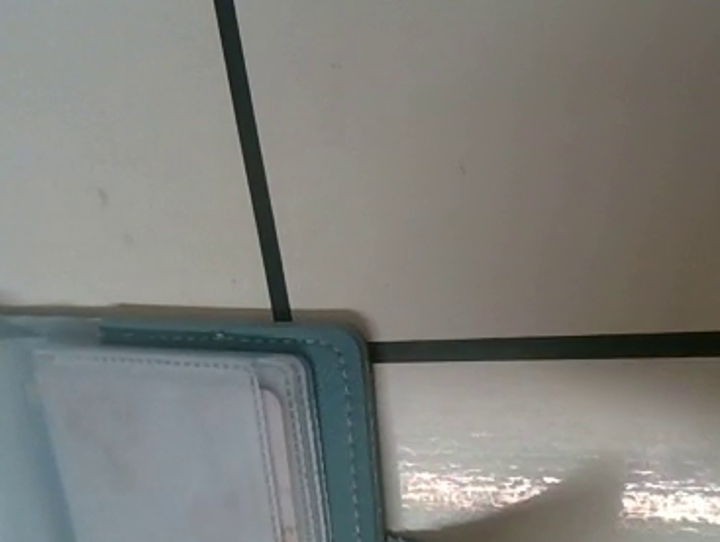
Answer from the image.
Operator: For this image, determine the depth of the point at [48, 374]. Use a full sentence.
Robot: The picture puts the point at [48, 374] at a depth of 6.4 inches.
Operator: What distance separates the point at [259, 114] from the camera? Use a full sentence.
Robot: Looking through the camera, the point at [259, 114] is about 5.4 inches away.
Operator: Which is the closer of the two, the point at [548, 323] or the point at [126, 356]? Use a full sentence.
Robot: Between the point at [548, 323] and the point at [126, 356], the one closer to the camera is the point at [548, 323].
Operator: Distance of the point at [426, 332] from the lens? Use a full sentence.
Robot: The camera sees the point at [426, 332] at a depth of 5.1 inches.
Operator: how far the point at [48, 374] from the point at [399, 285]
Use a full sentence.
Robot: Measured in 3D, the distance from the point at [48, 374] to the point at [399, 285] is 3.1 inches.
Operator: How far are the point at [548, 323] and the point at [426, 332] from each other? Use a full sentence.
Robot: The point at [426, 332] lies at a distance from the point at [548, 323] of about 0.8 inches.
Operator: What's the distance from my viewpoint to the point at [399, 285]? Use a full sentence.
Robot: The camera's distance to the point at [399, 285] comes out to 5.2 inches.
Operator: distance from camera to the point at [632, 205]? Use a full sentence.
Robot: The distance between the lens and the point at [632, 205] is 4.4 inches.
